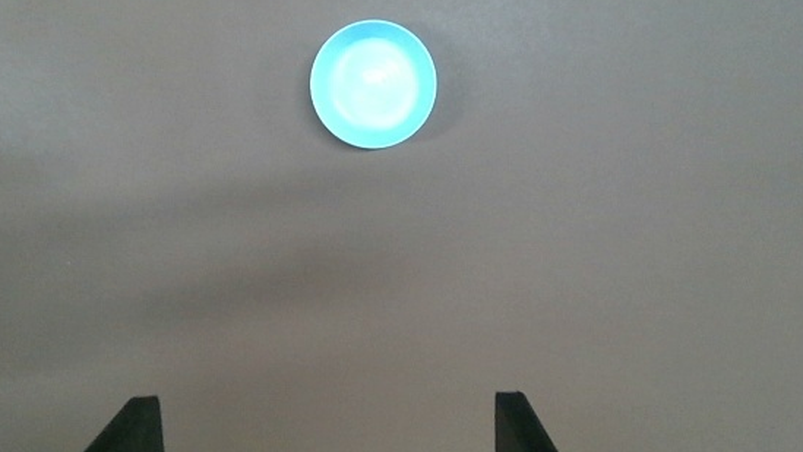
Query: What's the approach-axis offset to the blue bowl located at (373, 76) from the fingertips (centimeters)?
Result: Around 42.1 centimeters forward.
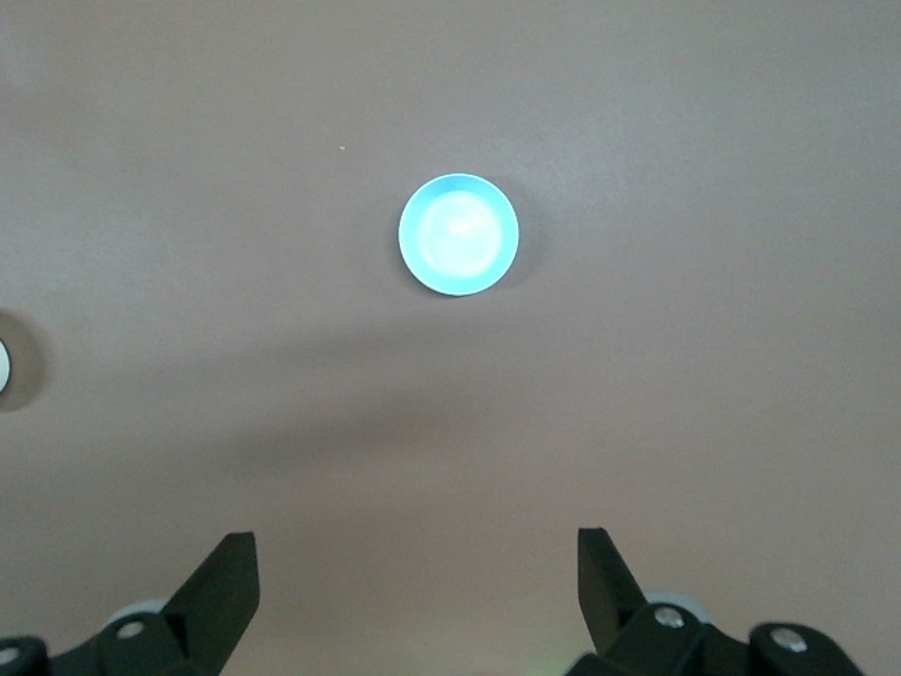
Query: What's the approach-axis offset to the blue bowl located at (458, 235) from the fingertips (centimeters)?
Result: Around 43.3 centimeters forward.
